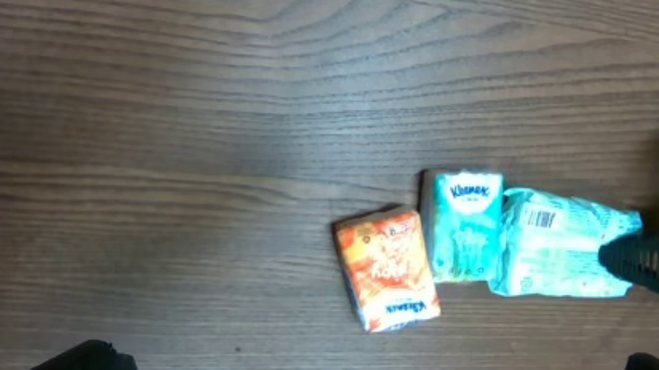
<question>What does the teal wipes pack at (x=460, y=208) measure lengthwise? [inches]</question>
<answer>2.9</answer>
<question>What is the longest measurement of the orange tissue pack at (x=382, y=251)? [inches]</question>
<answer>3.0</answer>
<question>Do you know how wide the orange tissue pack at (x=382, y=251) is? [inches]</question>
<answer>2.0</answer>
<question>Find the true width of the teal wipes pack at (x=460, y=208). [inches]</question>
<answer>2.0</answer>
